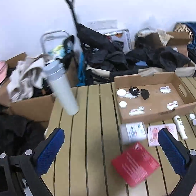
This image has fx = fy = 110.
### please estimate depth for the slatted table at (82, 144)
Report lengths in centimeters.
36.1 cm

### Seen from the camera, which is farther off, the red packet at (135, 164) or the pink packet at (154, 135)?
The pink packet

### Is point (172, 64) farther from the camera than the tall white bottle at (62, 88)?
Yep

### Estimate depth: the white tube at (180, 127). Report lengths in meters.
0.301 m

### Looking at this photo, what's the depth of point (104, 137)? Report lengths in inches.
14.4 in

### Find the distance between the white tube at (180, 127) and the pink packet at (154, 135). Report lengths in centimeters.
10.9 cm

